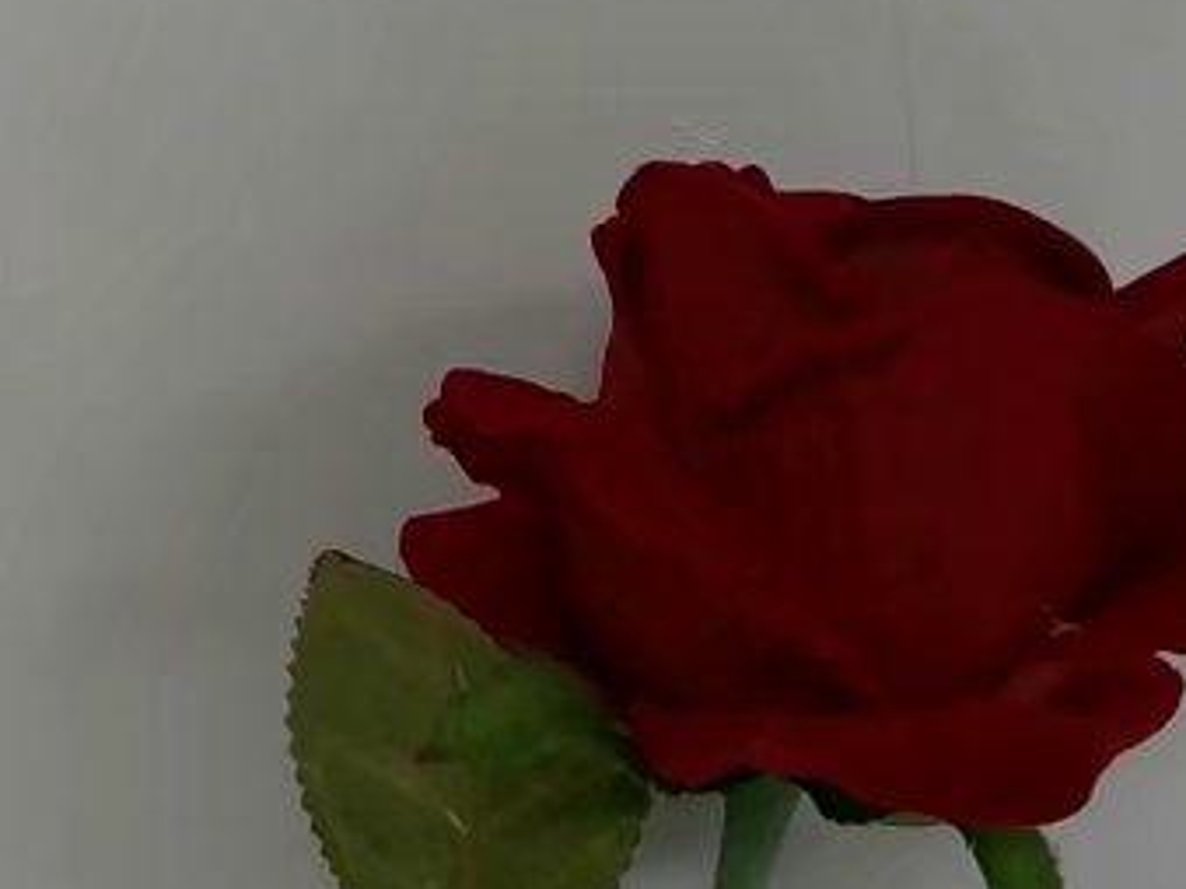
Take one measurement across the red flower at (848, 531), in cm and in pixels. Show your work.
Actual size ≈ 5.3 cm
Endpoints: (815, 778), (893, 202)
Size in pixels = √((893 - 815)² + (778 - 202)²) = 581 px
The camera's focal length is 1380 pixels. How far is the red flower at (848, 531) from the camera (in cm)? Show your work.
Distance = focal length · actual size / size in pixels = 1380 · 5.3 / 581 = 12.6 cm
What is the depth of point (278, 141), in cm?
17.8
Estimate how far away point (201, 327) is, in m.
0.175
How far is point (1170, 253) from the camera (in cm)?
20.0
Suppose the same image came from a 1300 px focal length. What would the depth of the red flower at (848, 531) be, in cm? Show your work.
Distance = focal length · actual size / size in pixels = 1300 · 5.3 / 581 = 11.9 cm
